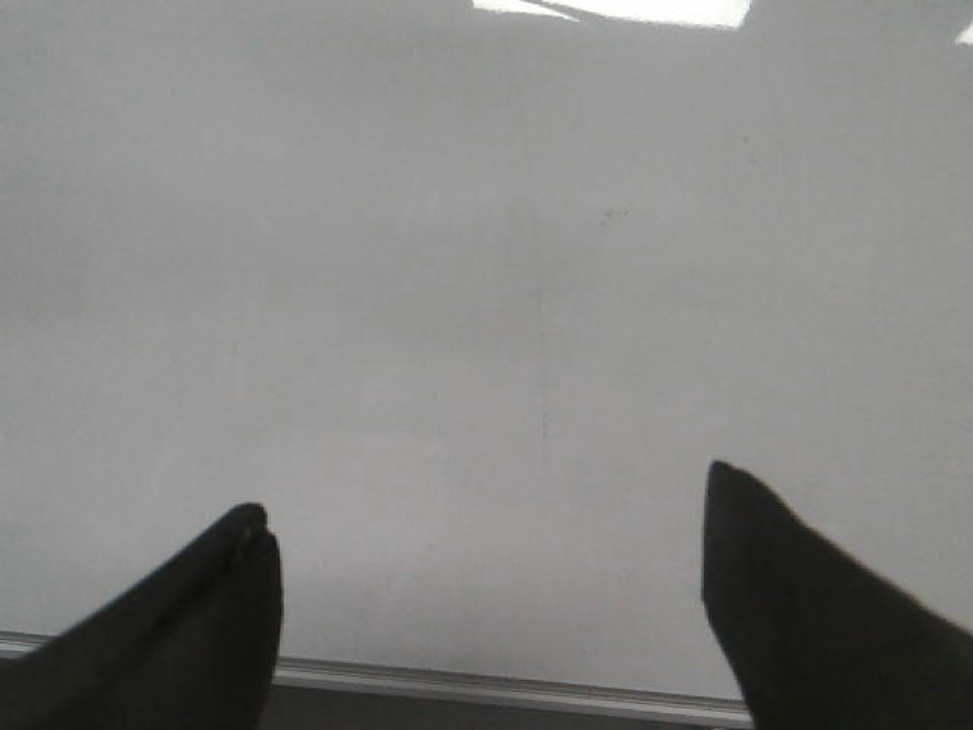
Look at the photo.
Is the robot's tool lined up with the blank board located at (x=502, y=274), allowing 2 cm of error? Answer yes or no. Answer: Yes
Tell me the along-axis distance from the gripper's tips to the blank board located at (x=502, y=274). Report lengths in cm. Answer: 20.0 cm
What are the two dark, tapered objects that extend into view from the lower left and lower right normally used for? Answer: Grasping and holding objects
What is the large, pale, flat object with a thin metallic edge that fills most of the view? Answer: A whiteboard
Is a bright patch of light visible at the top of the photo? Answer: Yes
